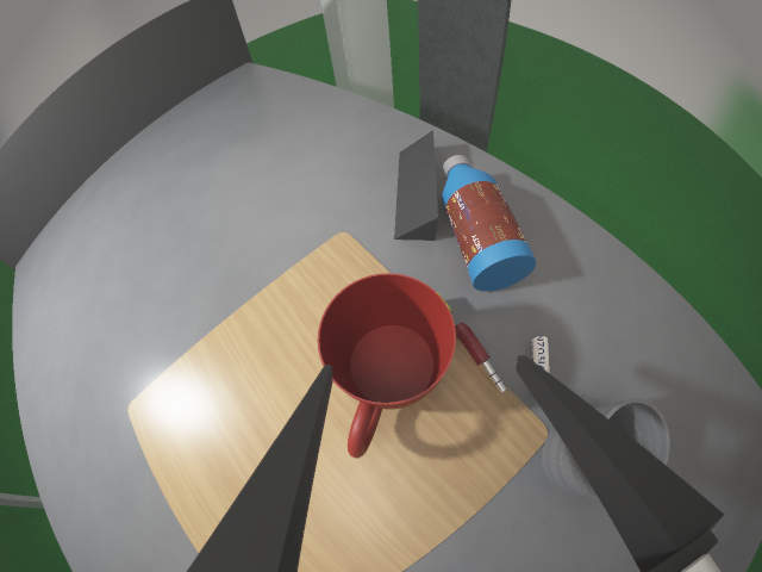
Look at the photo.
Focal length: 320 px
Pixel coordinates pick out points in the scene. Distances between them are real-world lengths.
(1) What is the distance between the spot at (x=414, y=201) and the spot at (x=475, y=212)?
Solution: 76 mm
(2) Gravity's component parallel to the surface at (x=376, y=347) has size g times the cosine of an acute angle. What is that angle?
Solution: 90°
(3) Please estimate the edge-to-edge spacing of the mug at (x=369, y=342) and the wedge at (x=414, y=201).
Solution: 89 mm
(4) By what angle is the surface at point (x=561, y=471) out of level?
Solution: 90°
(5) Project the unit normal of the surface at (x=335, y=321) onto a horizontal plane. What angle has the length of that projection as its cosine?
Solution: 1°
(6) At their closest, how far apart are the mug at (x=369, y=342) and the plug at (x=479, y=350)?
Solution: 23 mm
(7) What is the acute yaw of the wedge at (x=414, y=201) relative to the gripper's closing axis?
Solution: 84°
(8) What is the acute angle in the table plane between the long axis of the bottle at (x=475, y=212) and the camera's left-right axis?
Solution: 80°
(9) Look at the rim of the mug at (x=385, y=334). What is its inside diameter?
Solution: 78 mm
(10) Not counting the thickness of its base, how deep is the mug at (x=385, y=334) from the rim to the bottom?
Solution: 75 mm
